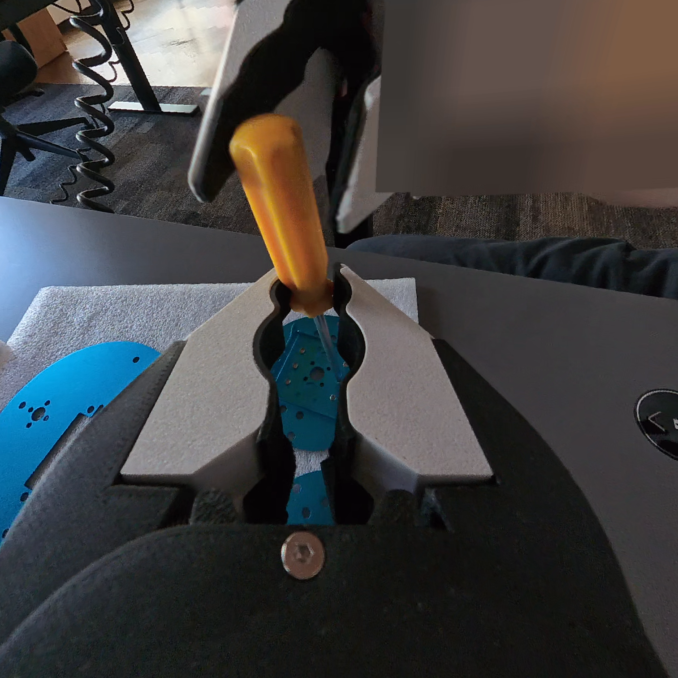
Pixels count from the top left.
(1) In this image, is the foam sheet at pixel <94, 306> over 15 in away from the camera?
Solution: Nope.
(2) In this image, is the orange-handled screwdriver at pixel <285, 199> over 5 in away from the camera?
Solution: Nope.
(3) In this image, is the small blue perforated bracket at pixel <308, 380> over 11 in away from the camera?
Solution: Nope.
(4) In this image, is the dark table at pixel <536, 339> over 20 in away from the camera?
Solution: Nope.
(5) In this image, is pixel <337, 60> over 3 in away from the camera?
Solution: Yep.
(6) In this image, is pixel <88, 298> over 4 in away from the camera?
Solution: Yep.
